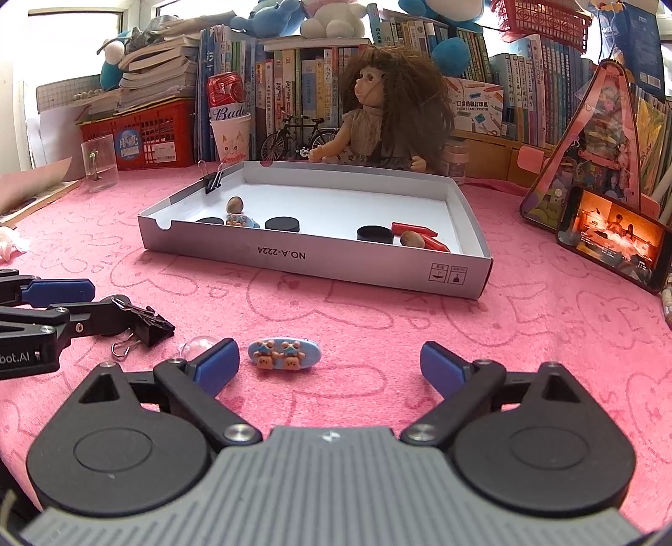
the spot at pixel (209, 271) depth from viewpoint (cm)	23.6
shallower of the spot at pixel (359, 30) and the spot at pixel (526, 252)	spot at pixel (526, 252)
straight-line distance the spot at pixel (359, 30) to the spot at pixel (209, 271) (cm)	55.2
